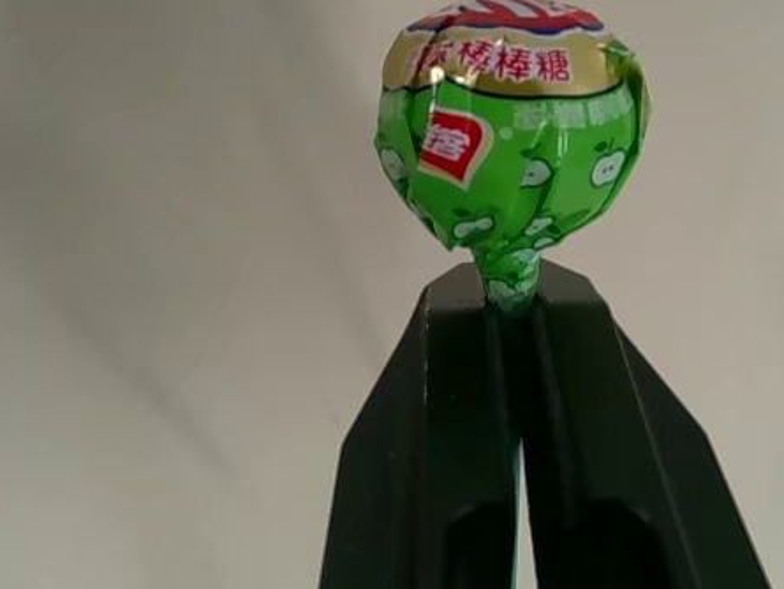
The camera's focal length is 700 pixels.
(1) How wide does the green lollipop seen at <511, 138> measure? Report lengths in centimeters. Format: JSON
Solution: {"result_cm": 2.9}
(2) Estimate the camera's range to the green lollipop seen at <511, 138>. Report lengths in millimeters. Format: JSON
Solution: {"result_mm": 69}
